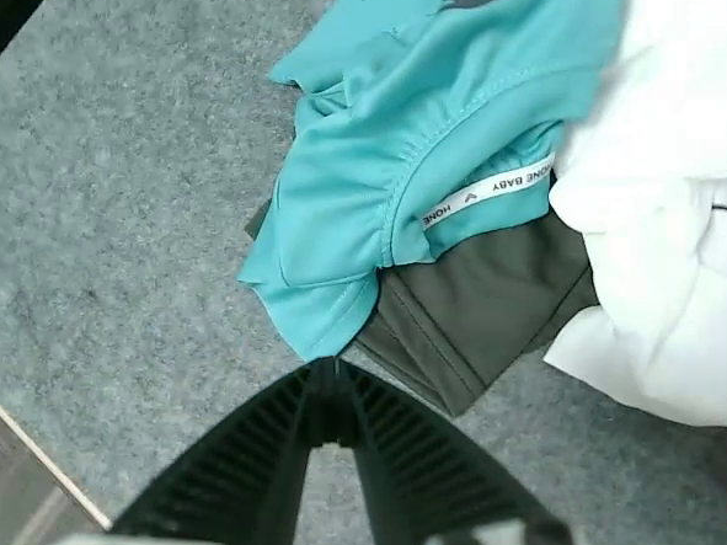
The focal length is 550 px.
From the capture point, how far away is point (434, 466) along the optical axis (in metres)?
0.095

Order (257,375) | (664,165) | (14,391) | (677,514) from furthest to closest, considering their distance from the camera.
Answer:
(14,391) > (257,375) > (677,514) > (664,165)

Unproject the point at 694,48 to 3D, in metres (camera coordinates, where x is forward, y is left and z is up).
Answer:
(0.201, -0.120, 0.081)

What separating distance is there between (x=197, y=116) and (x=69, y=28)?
0.387 ft

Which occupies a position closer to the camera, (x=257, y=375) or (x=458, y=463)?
(x=458, y=463)

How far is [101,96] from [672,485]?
0.364m

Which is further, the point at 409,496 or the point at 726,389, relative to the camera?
the point at 726,389

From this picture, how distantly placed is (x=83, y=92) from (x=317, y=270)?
20.9 cm

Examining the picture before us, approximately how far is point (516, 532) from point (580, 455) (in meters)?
0.182

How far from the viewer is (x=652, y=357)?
214 millimetres

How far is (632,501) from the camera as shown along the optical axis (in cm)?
23.1

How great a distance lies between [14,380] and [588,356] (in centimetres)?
30.0

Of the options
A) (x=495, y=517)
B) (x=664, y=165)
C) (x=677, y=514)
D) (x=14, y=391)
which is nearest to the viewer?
(x=495, y=517)

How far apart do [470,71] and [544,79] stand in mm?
29

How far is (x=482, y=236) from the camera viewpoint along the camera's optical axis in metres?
0.263

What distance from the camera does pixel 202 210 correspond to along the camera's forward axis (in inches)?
12.13

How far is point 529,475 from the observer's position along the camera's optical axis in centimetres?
24.3

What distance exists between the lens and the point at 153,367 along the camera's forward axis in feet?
0.959

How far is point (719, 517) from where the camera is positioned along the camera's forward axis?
22.3 cm

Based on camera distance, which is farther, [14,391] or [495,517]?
[14,391]

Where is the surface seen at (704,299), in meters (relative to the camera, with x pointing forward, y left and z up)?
(0.215, -0.132, -0.010)

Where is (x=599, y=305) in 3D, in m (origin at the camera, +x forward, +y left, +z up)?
(0.249, -0.106, -0.015)

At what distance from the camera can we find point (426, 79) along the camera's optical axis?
0.734ft
